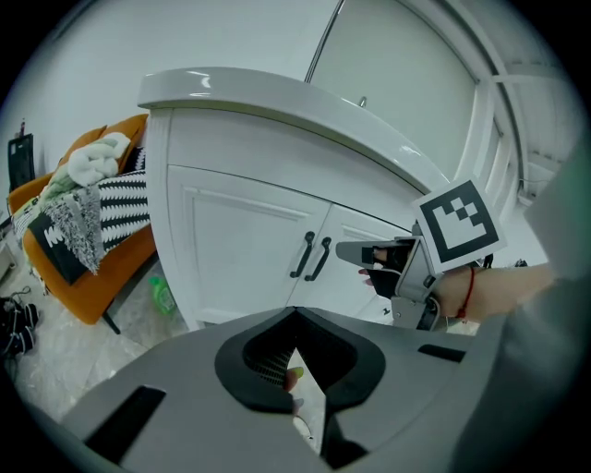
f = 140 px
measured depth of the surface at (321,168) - 20.4 centimeters
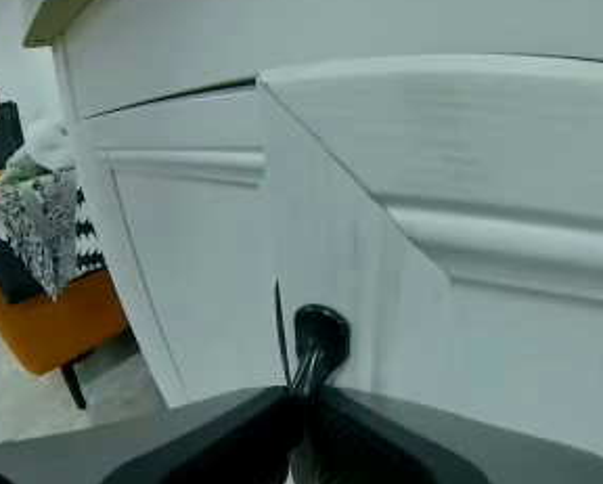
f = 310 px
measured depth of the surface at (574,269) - 8.1 centimeters
